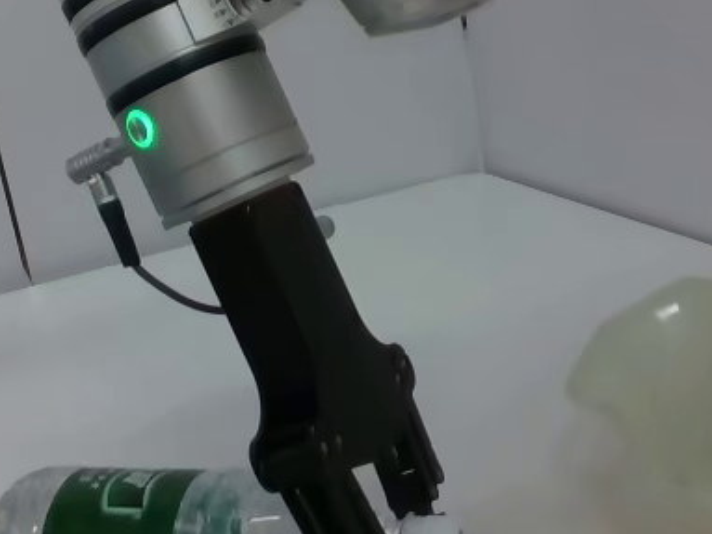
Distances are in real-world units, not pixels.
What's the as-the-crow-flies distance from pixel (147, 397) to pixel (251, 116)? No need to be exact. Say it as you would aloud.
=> thirty-three centimetres
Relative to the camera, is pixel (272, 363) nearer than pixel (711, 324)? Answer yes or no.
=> yes
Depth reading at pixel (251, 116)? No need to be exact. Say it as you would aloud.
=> thirty-four centimetres
